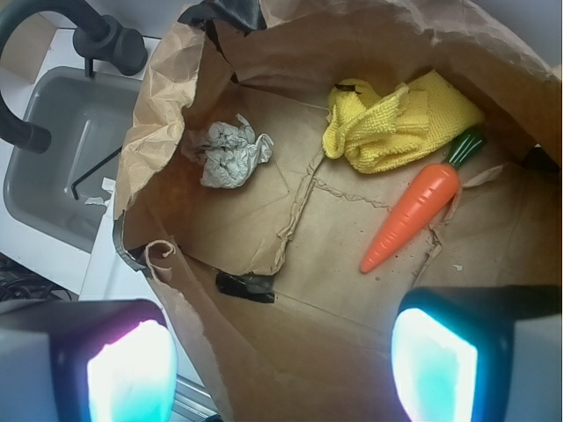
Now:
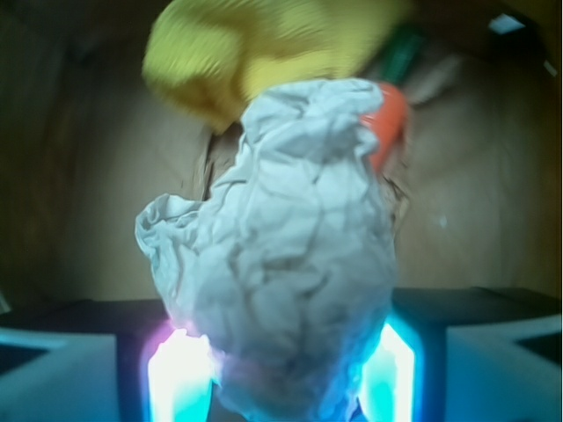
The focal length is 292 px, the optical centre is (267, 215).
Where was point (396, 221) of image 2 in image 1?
[429, 258]
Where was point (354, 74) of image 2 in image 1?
[429, 154]
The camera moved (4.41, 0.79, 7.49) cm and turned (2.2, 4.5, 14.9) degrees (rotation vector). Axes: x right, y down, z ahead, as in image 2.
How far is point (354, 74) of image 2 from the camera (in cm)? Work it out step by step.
Same point in image 1: (429, 154)
Lens distortion: small
With the camera's turn undone = (429, 154) rotated by (-2.2, -4.5, -14.9) degrees = (381, 133)
Shift in y = 133 - 74 = 59 px
Pixels from centre = 133 - 215 = -82 px
Depth = (focal length · move down - pixels from centre · move ahead) / shift = (292 · 0.79 - (-82) · 7.49) / 59 = (230.68 - (-614.18)) / 59 = 844.86 / 59 = 14.3 cm
